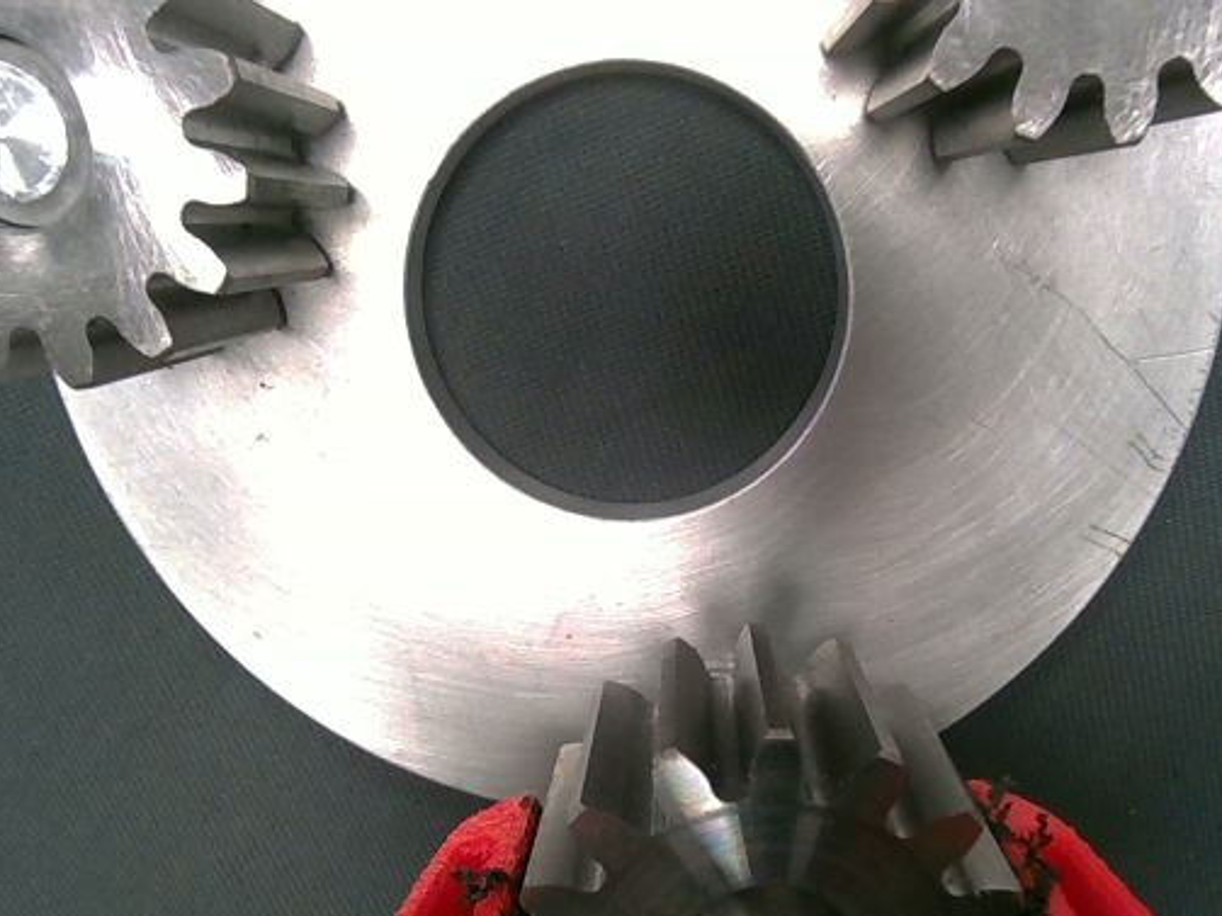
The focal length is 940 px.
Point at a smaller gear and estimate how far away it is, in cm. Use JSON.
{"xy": [771, 880], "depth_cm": 7.4}
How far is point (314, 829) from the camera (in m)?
0.137
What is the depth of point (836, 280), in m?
0.110
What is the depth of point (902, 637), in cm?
12.0
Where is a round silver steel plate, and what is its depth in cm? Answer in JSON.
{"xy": [982, 462], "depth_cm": 11.3}
